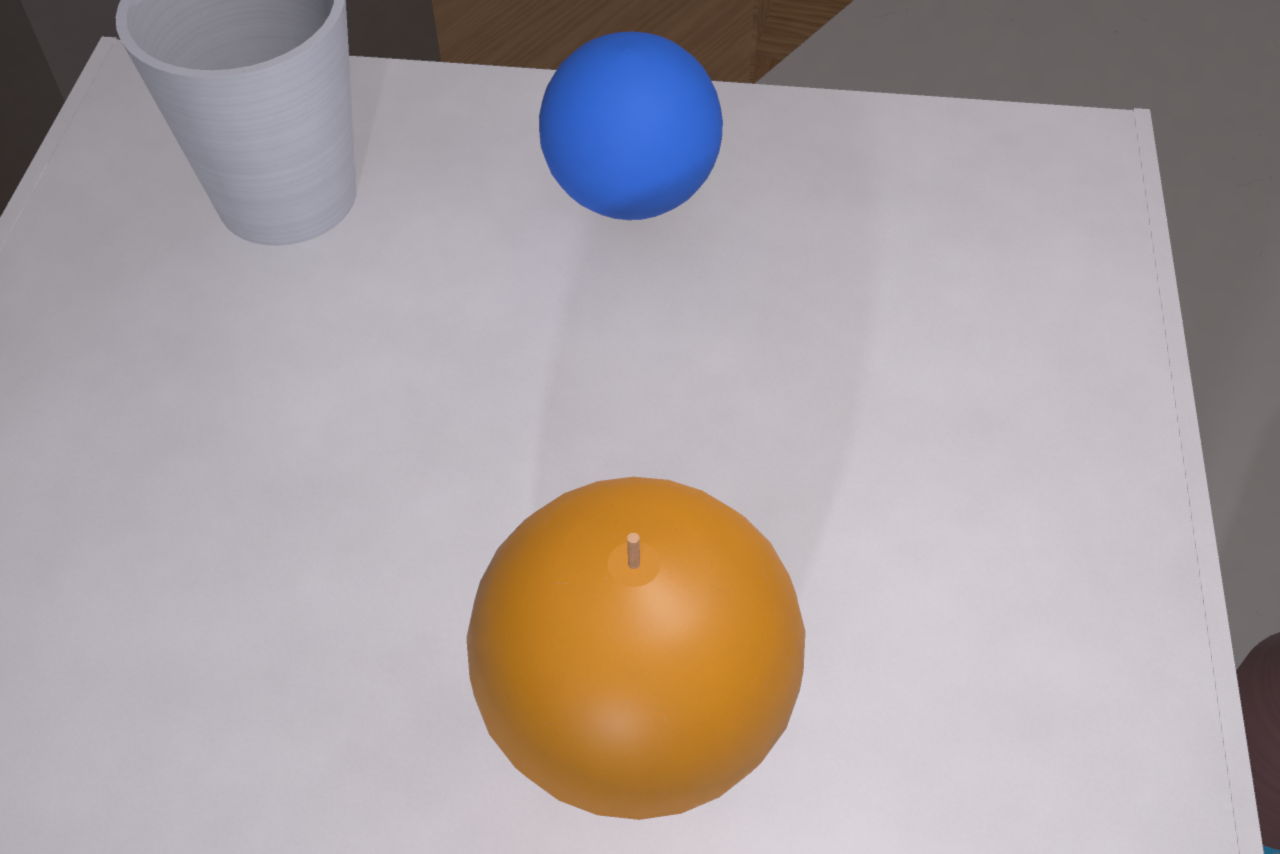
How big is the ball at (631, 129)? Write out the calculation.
Actual size ≈ 5.6 cm
Opposite edges: (631, 32), (631, 219)
Size in pixels = 219 - 32 = 187 px
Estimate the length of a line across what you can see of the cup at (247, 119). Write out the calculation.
Actual size ≈ 5.3 cm
Opposite edges: (168, 124), (351, 114)
Size in pixels = √((351 - 168)² + (124 - 114)²) = 183 px
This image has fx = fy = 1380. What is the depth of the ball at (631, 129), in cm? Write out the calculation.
Distance from the camera = focal length · actual size / size in pixels = 1380 · 5.6 / 187 = 41.3 cm
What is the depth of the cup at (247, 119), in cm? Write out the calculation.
Distance from the camera = focal length · actual size / size in pixels = 1380 · 5.3 / 183 = 40.0 cm
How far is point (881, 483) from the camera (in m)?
0.386
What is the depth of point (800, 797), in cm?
33.2
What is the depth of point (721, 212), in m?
0.451
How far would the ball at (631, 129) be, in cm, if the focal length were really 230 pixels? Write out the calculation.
Distance from the camera = focal length · actual size / size in pixels = 230 · 5.6 / 187 = 6.9 cm
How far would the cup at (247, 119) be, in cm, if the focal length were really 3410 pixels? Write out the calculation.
Distance from the camera = focal length · actual size / size in pixels = 3410 · 5.3 / 183 = 98.8 cm
